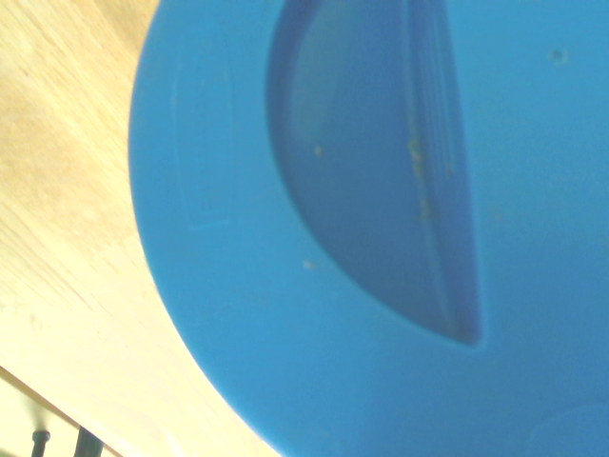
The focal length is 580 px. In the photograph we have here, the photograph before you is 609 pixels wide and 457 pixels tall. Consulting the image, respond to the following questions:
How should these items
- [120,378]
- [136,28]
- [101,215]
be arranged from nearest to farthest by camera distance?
1. [136,28]
2. [101,215]
3. [120,378]

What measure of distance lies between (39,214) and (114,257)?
51mm

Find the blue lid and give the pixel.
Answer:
(380,228)

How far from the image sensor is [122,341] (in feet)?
1.320

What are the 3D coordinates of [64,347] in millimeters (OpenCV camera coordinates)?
(-165, 85, 397)

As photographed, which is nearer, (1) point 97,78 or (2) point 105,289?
(1) point 97,78

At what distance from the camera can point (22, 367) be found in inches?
15.84

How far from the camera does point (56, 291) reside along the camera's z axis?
0.367 metres

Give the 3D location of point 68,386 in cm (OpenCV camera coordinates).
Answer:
(-17.2, 11.8, 42.1)

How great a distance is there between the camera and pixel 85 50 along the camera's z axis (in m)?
0.293

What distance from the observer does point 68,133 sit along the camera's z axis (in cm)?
31.4

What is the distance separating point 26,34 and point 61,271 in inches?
5.69

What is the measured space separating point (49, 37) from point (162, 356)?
231 mm

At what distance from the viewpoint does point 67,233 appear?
13.59 inches

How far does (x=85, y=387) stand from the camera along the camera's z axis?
42.5cm

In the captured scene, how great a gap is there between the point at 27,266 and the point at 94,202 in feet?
0.201

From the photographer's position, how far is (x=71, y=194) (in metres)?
0.333

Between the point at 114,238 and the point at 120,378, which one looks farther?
the point at 120,378
